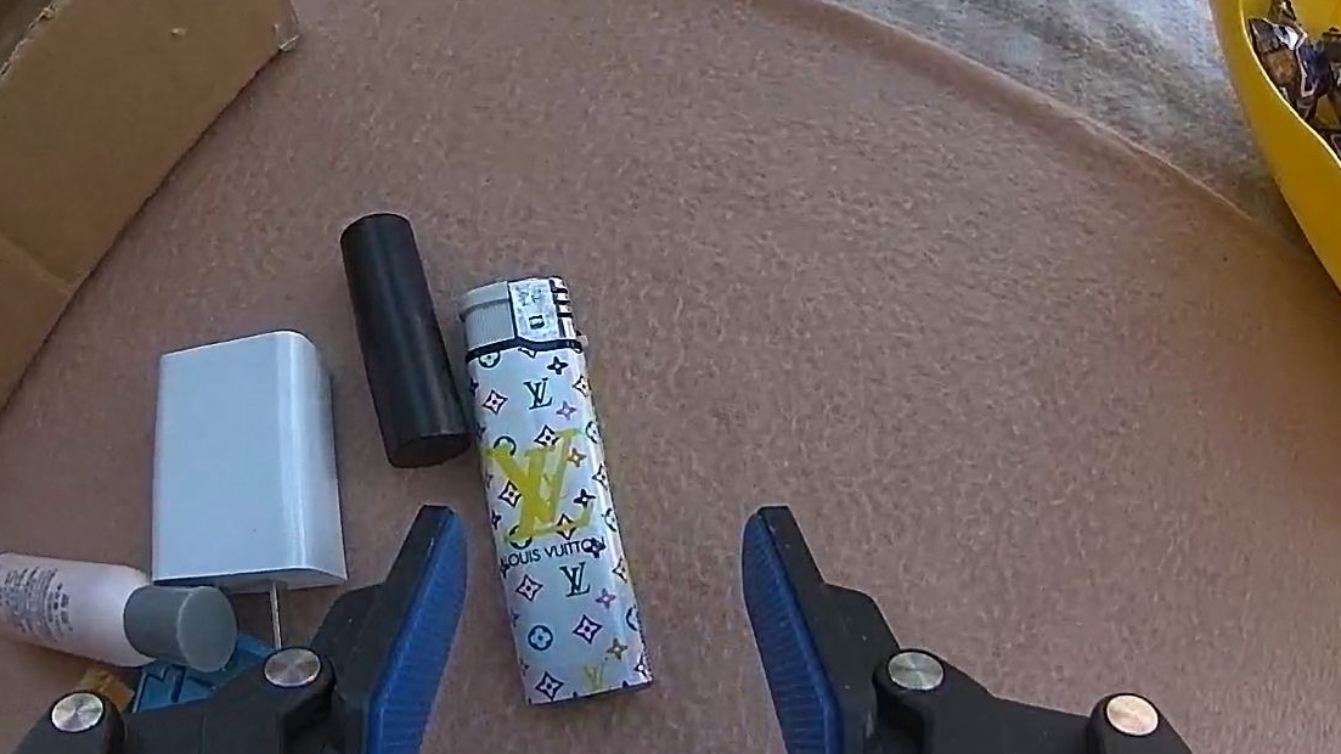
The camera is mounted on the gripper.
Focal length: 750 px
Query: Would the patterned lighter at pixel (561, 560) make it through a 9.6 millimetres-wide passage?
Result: No.
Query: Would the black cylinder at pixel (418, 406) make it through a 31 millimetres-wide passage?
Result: Yes.
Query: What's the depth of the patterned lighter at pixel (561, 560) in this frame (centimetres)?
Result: 12.7
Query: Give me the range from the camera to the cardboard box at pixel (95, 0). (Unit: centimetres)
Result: 12.4
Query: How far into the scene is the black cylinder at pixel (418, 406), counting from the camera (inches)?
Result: 5.3
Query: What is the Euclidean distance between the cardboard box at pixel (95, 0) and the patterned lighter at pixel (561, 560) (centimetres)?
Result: 15.2
